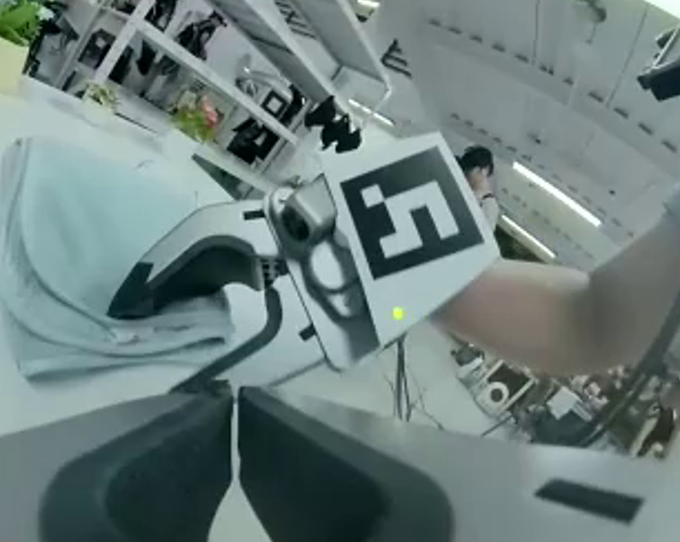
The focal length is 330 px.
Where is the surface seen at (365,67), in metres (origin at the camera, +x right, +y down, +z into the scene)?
(0.283, -1.609, 2.483)

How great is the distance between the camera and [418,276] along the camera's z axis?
0.15 metres

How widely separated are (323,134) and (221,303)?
7.764ft

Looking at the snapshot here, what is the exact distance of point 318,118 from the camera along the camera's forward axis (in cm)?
215.3

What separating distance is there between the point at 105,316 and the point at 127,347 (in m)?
0.03

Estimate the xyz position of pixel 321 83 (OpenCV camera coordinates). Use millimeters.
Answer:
(-70, -1225, 2031)

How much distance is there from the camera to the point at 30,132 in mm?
272

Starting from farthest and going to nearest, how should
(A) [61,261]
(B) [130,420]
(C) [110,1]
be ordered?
(C) [110,1], (A) [61,261], (B) [130,420]

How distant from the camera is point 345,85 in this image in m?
2.81

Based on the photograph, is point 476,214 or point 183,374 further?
point 183,374

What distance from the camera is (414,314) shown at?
0.485ft

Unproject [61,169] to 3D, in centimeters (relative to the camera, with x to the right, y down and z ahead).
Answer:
(-19.1, -6.9, 17.2)

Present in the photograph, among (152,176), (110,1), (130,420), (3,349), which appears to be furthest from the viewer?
(110,1)

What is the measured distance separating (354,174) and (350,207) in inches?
0.69

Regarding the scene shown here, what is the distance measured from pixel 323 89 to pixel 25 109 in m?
2.14

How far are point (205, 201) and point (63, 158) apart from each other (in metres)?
0.41

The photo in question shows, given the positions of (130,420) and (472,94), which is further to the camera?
(472,94)

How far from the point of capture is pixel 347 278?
170mm

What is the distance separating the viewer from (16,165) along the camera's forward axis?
0.15 meters

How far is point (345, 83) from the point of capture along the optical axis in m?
2.80

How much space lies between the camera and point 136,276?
176 mm

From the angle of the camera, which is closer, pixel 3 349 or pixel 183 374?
pixel 3 349

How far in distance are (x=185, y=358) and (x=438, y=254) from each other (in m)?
0.18
